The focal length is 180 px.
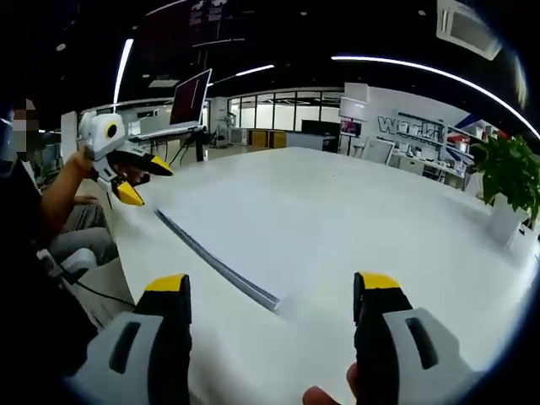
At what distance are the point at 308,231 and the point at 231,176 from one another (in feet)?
1.061

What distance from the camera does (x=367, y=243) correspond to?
23.4 centimetres

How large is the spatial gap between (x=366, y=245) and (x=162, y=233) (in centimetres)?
31.1

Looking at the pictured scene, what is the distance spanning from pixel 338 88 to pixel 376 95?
1.288 m

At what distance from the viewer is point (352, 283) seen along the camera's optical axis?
6.62 inches

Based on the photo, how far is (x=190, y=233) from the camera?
8.61 inches

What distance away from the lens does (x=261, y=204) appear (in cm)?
33.1

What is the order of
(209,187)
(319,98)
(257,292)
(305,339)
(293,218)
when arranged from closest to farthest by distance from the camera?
(305,339) < (257,292) < (293,218) < (209,187) < (319,98)

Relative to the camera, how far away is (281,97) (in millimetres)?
5115

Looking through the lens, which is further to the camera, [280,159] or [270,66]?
[270,66]

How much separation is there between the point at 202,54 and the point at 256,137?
16.966ft

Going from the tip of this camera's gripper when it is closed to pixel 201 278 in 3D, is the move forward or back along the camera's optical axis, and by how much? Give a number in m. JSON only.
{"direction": "forward", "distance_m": 0.044}

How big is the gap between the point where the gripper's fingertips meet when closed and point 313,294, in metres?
0.060

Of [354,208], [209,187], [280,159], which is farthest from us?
[280,159]

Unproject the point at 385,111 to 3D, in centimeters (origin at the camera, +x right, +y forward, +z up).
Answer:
(320.6, 377.0, 247.0)

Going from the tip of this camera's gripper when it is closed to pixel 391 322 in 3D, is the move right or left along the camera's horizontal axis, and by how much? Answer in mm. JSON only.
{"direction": "right", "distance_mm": 42}

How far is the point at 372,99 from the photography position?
387.7 centimetres

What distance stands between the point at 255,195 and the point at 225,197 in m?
0.062

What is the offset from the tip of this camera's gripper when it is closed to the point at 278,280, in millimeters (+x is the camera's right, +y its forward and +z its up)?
(-3, 40, -26)

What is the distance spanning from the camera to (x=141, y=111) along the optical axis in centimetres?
466.7

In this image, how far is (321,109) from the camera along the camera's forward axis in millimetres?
5025

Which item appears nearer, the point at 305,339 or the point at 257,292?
the point at 305,339

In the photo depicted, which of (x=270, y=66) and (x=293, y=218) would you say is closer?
(x=293, y=218)

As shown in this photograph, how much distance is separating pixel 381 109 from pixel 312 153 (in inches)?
181.01

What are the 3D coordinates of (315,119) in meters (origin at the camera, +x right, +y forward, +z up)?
(1.440, 5.213, 2.607)

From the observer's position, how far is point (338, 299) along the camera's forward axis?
150 millimetres

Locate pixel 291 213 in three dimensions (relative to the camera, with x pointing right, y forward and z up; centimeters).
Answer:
(3.7, 30.9, -2.4)
